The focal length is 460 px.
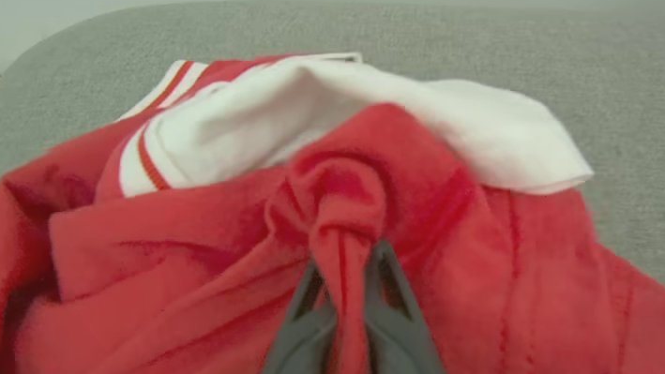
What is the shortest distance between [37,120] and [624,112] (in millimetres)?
257

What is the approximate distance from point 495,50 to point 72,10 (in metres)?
0.391

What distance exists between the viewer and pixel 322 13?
0.256m

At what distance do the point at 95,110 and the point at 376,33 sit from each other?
0.140 metres

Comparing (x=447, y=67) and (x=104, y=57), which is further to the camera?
(x=104, y=57)

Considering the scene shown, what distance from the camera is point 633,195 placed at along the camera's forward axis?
0.520 feet

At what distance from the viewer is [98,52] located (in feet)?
0.794

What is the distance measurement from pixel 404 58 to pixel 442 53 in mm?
19

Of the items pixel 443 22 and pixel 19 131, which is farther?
pixel 443 22

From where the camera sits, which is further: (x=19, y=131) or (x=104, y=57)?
(x=104, y=57)

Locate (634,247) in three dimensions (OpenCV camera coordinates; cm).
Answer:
(9.9, 2.0, 14.6)

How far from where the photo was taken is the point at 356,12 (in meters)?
0.254

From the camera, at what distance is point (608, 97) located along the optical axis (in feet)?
0.630

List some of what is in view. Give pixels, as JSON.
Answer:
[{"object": "red garment", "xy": [551, 304]}]

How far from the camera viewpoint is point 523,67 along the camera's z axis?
0.209 meters

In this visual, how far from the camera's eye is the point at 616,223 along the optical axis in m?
0.152

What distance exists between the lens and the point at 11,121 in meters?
0.214

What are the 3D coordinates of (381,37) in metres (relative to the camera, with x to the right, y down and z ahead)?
(0.024, -0.075, 0.234)
